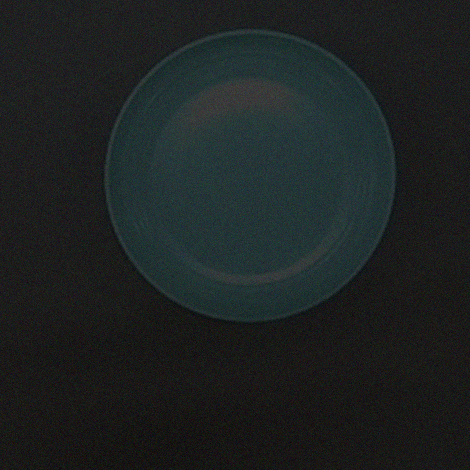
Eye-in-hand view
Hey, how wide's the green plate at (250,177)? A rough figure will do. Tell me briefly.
20 cm, roughly.
